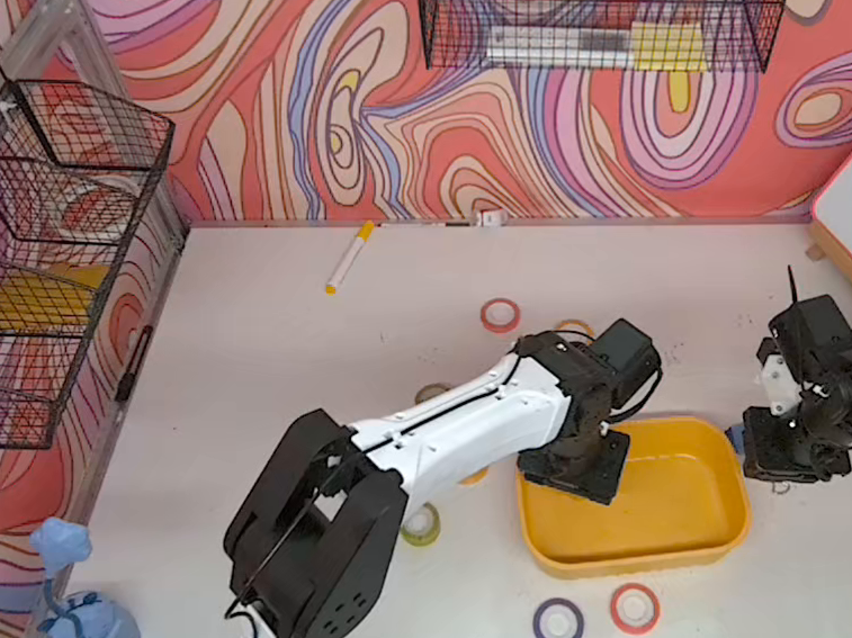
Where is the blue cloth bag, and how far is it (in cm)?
(99, 634), 78.5 cm
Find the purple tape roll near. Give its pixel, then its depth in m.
(557, 625), 0.857 m
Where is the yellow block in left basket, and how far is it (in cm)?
(36, 296), 72.4 cm
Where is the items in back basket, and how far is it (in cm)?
(513, 44), 83.3 cm
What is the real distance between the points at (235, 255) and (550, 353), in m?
0.762
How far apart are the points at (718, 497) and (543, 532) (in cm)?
20.5
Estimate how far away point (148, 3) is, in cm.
99.1
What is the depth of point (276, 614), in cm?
51.2
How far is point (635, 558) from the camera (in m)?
0.853
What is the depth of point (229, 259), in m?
1.251
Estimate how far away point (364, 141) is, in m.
1.162
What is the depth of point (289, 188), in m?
1.213
